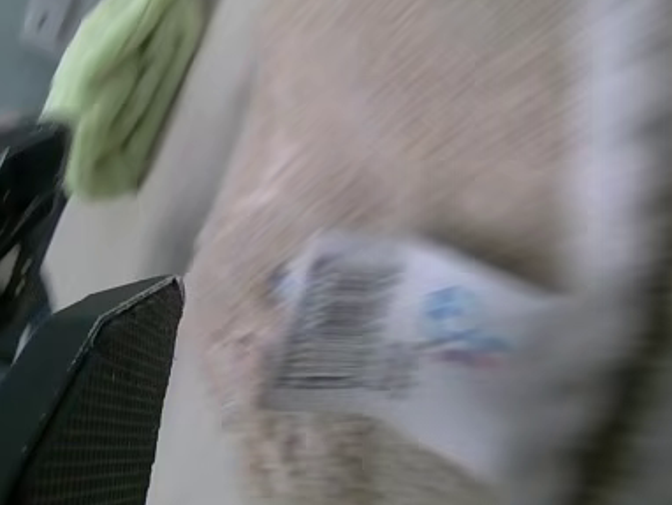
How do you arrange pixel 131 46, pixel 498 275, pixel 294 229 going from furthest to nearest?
pixel 131 46 → pixel 294 229 → pixel 498 275

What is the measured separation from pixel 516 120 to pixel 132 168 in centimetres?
36.1

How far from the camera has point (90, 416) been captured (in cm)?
6.9

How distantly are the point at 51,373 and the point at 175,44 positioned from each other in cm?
37.0

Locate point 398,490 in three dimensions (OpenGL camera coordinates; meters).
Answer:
(0.008, -0.031, -0.092)

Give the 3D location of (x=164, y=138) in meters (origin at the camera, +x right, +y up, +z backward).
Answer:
(-0.099, 0.067, -0.408)

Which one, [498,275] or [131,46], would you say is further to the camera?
[131,46]

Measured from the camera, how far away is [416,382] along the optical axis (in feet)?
0.30

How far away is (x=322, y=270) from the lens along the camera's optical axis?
0.11m

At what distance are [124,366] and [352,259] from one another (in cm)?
4.2

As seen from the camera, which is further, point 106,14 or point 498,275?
point 106,14

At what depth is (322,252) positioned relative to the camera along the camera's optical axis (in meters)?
0.11

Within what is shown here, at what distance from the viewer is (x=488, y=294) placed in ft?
0.28

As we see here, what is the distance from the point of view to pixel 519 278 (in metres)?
0.08

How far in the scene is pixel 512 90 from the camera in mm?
89

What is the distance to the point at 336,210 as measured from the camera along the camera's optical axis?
12.4 centimetres

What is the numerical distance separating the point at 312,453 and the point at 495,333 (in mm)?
37

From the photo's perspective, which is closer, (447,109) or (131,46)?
(447,109)

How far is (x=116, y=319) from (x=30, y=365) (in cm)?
1.1

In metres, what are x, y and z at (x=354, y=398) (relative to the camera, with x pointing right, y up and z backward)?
(0.003, -0.021, -0.100)

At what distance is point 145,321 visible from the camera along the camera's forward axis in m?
0.09

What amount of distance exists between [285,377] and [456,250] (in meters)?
0.03

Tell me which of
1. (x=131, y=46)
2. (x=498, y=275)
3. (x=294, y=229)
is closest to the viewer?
(x=498, y=275)
